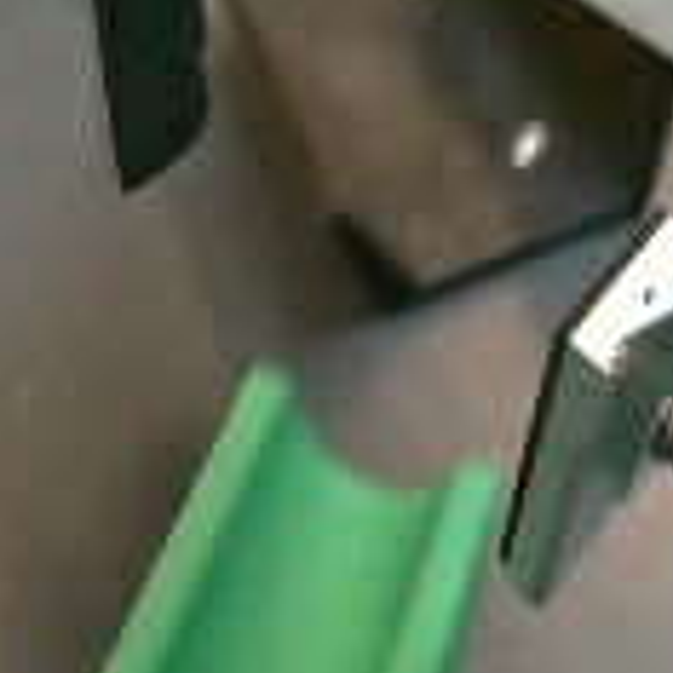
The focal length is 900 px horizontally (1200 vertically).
(1) Camera-wise, the spot at column 468, row 560 or the spot at column 163, row 382, which is closer? Tell me briefly.
Solution: Pretty sure it's the spot at column 468, row 560.
(2) I want to know how far the spot at column 388, row 232 is from the camera. Tell me briefly.
Solution: I'd estimate 0.263 metres.
(3) Need depth of the spot at column 192, row 296 from the camera. Tell me briefly.
Solution: 0.261 metres or so.
(4) Estimate how far from the lens the spot at column 635, row 66 is. Tell me briefly.
Solution: Approximately 0.264 metres.
